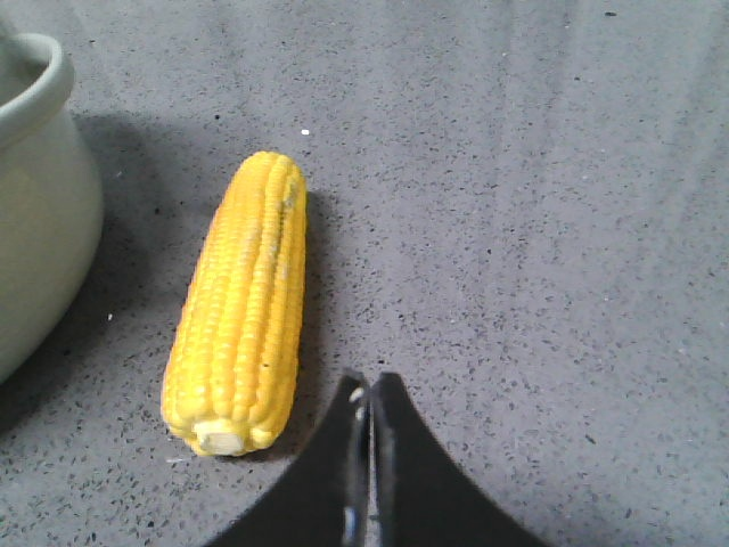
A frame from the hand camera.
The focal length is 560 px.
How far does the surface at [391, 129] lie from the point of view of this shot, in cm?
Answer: 37.0 centimeters
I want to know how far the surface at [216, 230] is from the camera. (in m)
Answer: 0.251 meters
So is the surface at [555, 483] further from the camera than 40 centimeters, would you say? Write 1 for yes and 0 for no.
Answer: 0
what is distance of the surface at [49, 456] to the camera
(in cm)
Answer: 23.2 centimeters
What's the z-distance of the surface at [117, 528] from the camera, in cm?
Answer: 21.0 centimeters
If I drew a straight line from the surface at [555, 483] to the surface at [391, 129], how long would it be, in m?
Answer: 0.240 meters
